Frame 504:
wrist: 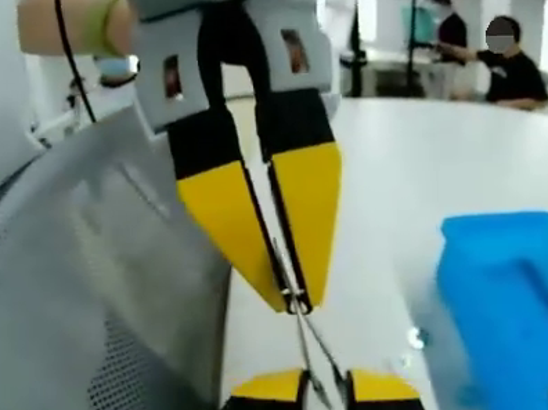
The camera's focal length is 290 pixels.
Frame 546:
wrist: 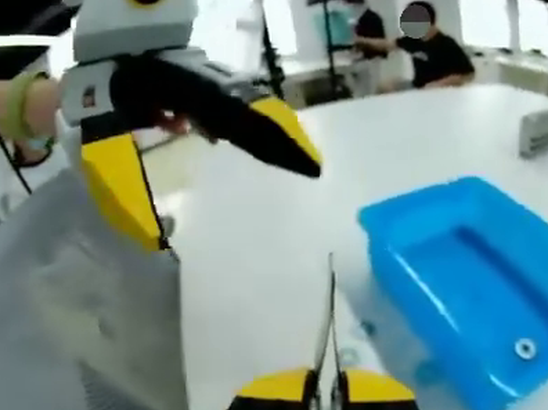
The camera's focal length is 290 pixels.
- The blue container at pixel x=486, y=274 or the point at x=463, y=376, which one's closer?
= point at x=463, y=376
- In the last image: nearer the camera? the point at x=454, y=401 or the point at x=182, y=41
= point at x=454, y=401
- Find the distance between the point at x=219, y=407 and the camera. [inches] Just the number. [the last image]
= 6.0
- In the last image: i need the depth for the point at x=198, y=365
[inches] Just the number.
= 7.3
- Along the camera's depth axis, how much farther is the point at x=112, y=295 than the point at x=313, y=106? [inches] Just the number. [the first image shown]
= 3.1
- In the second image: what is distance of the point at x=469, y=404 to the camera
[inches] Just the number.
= 4.1
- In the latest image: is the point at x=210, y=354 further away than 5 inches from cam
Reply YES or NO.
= YES
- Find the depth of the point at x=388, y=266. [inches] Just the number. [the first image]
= 8.8
